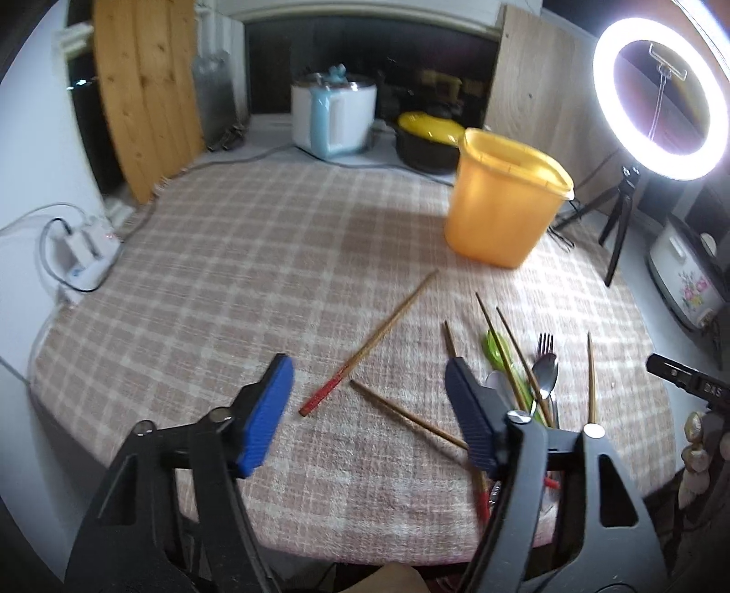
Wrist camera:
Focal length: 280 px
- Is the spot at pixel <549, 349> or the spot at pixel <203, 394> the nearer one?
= spot at pixel <203, 394>
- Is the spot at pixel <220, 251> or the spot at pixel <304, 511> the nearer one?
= spot at pixel <304, 511>
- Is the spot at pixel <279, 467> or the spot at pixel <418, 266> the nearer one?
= spot at pixel <279, 467>
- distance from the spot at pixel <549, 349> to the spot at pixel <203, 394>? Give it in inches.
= 13.7
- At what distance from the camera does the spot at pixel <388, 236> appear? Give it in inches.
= 14.1
